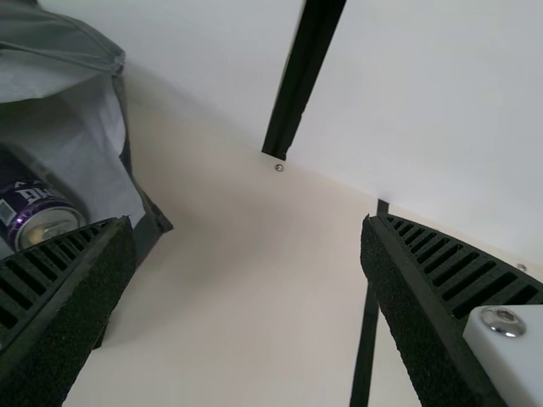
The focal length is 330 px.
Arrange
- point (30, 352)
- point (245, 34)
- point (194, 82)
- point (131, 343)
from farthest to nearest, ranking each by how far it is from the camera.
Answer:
1. point (194, 82)
2. point (245, 34)
3. point (131, 343)
4. point (30, 352)

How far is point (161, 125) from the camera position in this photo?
50.0 cm

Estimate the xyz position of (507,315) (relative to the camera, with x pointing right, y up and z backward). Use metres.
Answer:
(0.044, -0.021, -0.062)

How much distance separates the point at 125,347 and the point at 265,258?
0.577 feet

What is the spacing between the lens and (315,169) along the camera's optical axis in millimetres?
512

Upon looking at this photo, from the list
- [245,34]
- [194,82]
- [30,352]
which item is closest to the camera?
[30,352]

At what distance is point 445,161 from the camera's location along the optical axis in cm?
43.5

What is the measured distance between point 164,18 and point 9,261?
410mm

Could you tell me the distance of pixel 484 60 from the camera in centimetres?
33.6

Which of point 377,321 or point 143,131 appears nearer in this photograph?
point 377,321

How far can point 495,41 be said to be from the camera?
32.2cm

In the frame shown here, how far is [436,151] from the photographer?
42.8 centimetres

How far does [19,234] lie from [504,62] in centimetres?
46.7

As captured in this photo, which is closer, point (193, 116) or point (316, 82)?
point (316, 82)

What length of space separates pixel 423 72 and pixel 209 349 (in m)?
0.37

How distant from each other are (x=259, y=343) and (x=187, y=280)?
10.4 centimetres

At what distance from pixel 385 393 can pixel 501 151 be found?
0.31m

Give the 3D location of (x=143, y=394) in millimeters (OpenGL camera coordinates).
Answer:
(-115, -172, -296)

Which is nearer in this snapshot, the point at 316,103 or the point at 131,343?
the point at 131,343

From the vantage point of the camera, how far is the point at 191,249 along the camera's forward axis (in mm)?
391

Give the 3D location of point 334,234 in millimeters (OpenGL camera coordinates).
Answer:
(85, -43, -454)

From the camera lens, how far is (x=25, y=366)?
2.37 inches

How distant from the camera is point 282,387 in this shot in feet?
1.07
